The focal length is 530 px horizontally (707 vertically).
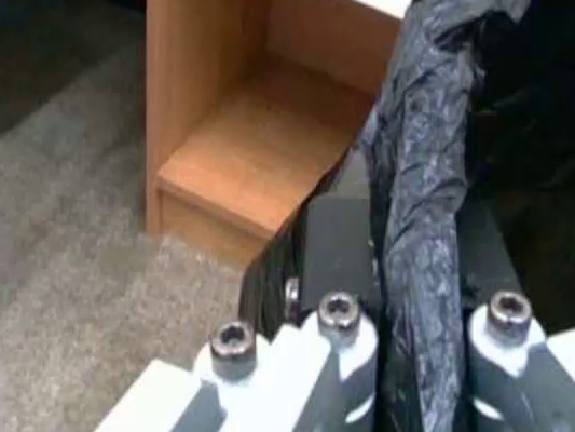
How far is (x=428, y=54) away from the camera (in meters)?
0.112

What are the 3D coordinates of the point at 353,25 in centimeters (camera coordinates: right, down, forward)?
(9.8, -21.0, 76.3)

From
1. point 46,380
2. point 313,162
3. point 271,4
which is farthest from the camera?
point 271,4

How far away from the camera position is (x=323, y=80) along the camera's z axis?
78.9 cm

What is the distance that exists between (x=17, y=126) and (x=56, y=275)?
0.225m

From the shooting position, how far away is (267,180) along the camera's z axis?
0.624 meters

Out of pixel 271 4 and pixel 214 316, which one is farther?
pixel 271 4

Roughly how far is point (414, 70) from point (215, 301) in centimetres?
50.5

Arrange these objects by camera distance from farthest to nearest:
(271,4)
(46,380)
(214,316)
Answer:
(271,4)
(214,316)
(46,380)

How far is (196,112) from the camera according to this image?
0.649 m

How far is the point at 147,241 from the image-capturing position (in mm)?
638

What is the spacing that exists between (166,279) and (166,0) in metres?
0.230

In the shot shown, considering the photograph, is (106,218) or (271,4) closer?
(106,218)

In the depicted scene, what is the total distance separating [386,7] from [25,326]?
0.416m

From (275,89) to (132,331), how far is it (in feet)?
1.074

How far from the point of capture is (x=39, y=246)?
60.9 cm

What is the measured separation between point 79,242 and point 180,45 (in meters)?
0.207

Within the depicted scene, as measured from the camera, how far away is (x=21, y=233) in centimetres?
61.6

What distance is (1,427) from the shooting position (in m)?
0.482

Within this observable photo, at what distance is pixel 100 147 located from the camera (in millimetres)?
728

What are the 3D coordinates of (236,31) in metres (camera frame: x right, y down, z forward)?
(-0.064, -0.180, 0.688)

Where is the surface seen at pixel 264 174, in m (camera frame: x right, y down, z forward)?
(-0.025, -0.037, 0.629)

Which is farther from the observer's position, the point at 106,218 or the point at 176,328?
the point at 106,218
